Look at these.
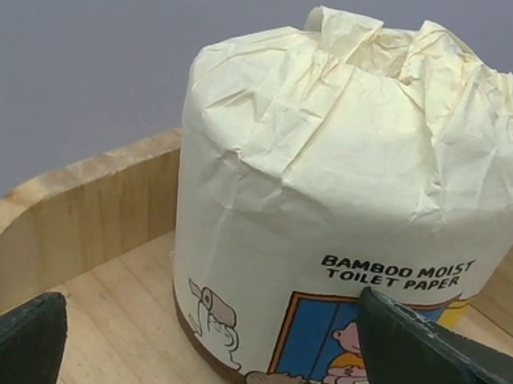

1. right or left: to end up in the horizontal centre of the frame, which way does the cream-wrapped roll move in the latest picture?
left
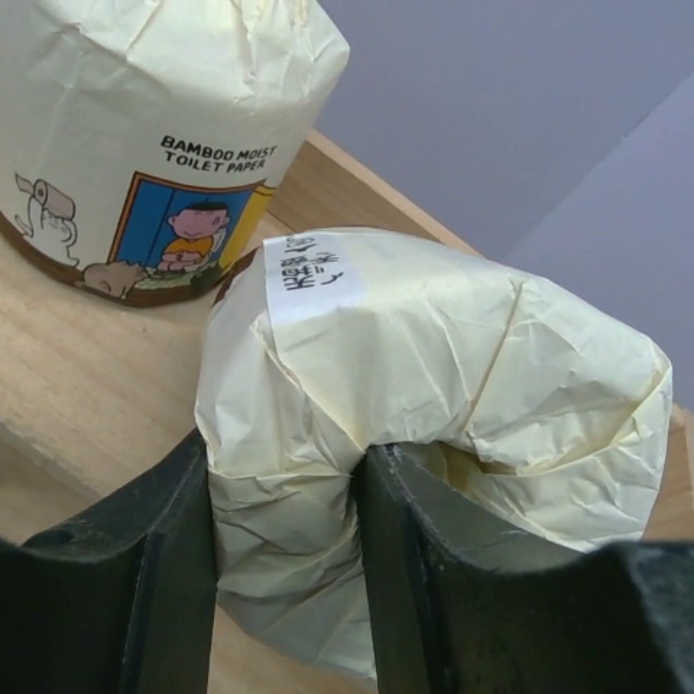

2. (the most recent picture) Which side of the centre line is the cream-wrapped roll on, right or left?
left
